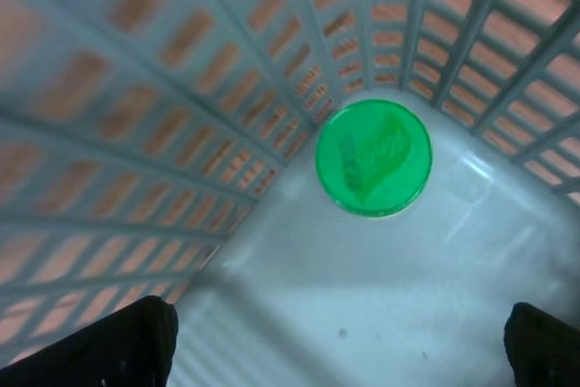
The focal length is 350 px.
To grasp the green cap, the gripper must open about 6 cm.
